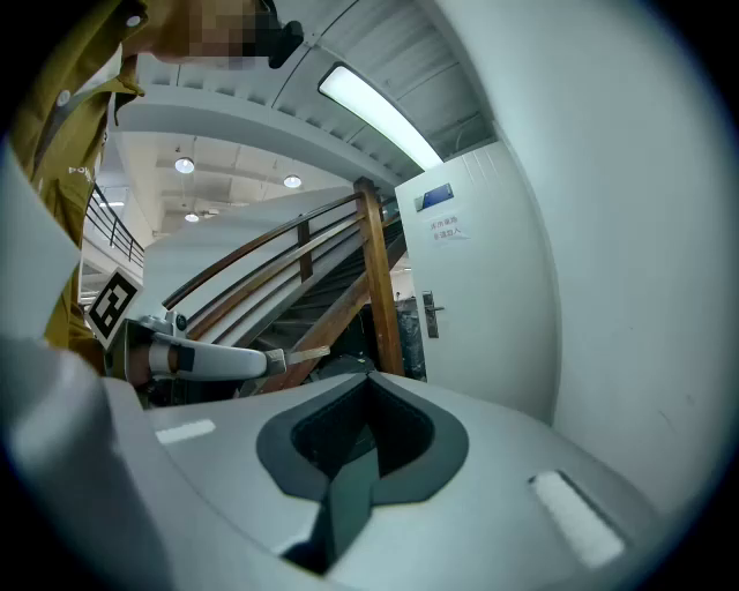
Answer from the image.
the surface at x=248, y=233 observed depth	198 centimeters
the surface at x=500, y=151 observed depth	76 centimeters
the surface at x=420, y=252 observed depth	120 centimeters
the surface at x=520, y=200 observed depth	75 centimeters
